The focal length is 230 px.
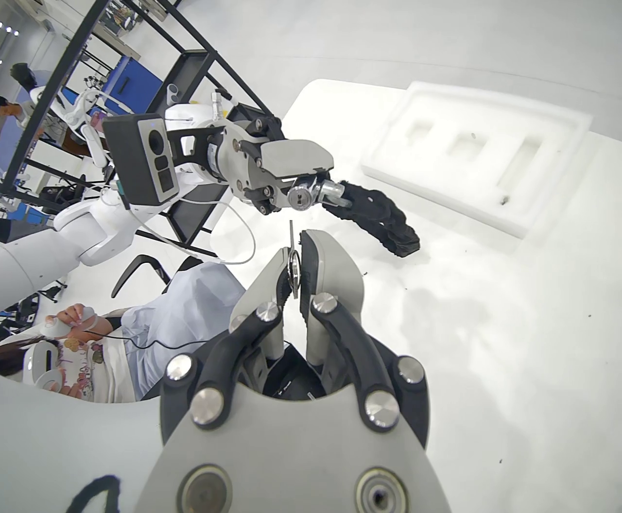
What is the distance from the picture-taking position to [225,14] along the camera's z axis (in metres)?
2.869

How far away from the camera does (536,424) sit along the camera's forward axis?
27.4cm

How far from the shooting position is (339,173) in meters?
0.546

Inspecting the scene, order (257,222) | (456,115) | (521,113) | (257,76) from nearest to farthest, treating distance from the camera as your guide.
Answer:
(521,113) → (456,115) → (257,222) → (257,76)

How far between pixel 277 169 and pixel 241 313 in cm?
11.9

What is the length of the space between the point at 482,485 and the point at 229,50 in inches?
138.00

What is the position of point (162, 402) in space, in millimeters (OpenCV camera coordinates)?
(-41, 45, 63)

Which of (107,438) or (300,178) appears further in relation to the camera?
(107,438)

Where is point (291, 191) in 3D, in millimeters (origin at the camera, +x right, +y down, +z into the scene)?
(-11, -45, 186)

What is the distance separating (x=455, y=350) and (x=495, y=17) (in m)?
1.680

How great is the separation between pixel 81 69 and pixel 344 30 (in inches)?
153.50

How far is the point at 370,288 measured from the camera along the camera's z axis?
443 mm

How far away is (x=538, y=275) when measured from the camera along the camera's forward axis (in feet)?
1.044

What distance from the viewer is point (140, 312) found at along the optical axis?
0.785m

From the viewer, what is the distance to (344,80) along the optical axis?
1442 millimetres

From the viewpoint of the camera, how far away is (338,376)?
77 mm

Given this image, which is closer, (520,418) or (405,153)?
(520,418)
